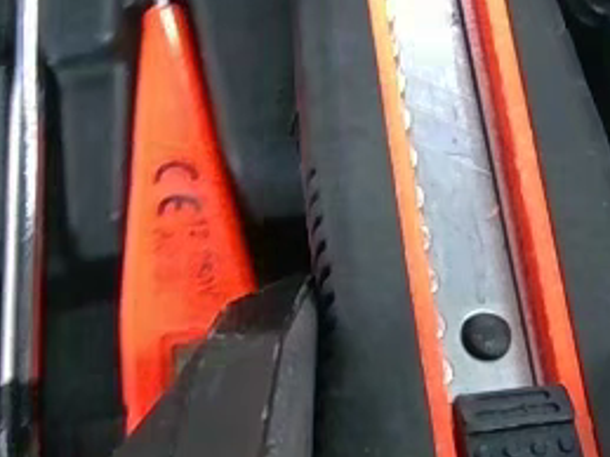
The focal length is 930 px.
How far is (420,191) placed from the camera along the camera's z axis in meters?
0.11

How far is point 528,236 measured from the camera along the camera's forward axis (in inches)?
4.06

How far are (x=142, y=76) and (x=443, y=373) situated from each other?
0.06m

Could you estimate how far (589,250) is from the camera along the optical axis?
0.333ft

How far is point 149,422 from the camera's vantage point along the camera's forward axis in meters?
0.08

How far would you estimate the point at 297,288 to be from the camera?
0.335ft

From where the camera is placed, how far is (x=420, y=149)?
0.372 ft

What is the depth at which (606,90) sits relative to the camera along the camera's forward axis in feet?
0.37

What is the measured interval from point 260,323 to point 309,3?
48 mm

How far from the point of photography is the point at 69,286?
11.8 centimetres

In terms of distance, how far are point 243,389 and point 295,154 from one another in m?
0.04

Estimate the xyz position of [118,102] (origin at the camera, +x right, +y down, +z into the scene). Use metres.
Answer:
(-0.023, -0.016, 0.122)

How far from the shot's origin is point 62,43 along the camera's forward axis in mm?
126

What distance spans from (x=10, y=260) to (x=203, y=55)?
0.113 feet

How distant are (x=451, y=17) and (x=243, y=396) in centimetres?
6.5

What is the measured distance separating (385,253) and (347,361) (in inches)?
0.52

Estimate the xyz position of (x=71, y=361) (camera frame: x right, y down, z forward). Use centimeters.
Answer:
(-2.7, 1.6, 11.4)

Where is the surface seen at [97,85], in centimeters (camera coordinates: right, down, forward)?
(-2.6, -1.8, 12.4)
